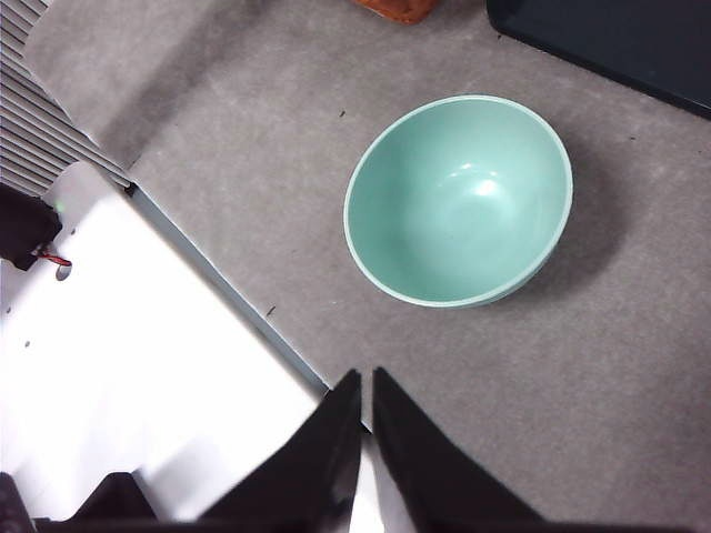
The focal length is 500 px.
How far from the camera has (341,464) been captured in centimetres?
8.7

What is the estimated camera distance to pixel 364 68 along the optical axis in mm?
386

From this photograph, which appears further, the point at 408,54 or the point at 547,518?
the point at 408,54

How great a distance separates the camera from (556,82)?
318 mm

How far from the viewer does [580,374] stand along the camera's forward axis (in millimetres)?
260

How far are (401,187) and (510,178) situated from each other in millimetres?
64

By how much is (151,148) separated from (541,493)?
41.2 centimetres

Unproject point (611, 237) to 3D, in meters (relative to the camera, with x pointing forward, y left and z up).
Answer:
(0.276, -0.135, 0.015)

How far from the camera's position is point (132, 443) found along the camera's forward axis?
359 mm

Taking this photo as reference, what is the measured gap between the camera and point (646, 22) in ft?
0.996

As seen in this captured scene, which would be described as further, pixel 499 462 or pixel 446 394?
pixel 446 394

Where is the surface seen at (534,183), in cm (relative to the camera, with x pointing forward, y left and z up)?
(27.5, -9.3, 4.5)

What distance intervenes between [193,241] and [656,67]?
1.107 ft

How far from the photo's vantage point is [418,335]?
0.302m

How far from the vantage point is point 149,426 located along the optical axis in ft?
1.174

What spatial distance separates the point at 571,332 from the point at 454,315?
0.210 ft

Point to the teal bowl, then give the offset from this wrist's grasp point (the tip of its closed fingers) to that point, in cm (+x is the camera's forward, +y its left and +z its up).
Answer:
(458,200), offset (18.9, -5.8, 7.0)
